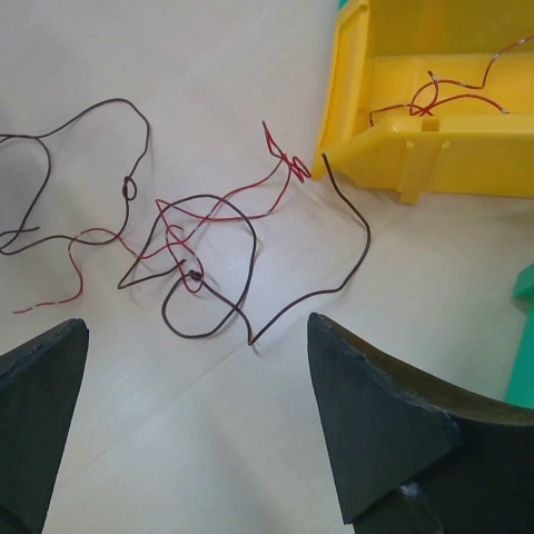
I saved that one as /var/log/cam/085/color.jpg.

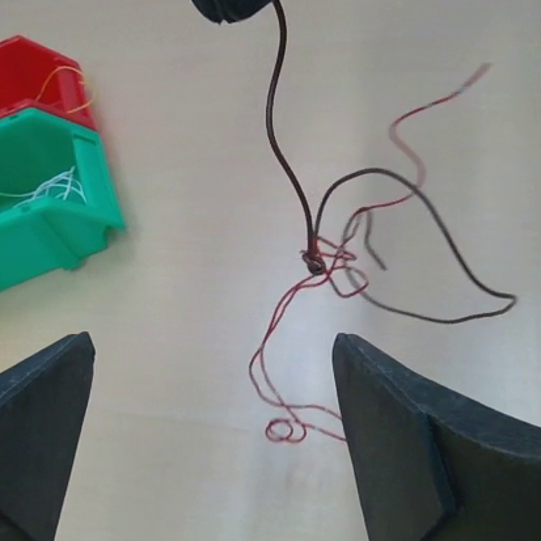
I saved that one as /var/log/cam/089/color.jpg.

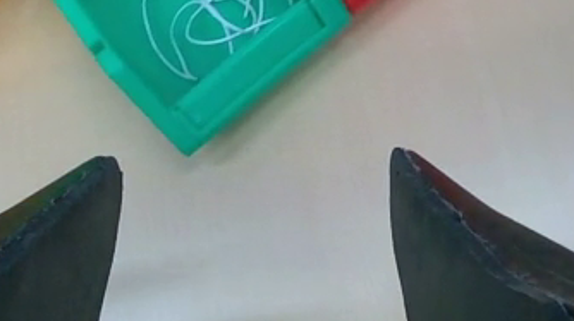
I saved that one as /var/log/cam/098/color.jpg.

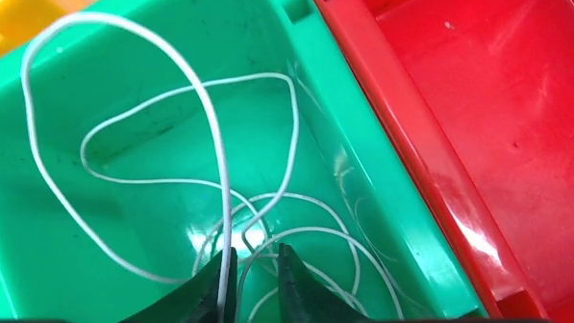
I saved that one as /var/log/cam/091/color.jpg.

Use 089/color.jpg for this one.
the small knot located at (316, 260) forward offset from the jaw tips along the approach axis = 18.1 cm
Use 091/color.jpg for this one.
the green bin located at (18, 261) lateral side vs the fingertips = left
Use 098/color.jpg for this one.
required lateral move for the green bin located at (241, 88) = left
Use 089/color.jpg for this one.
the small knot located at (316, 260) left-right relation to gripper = right
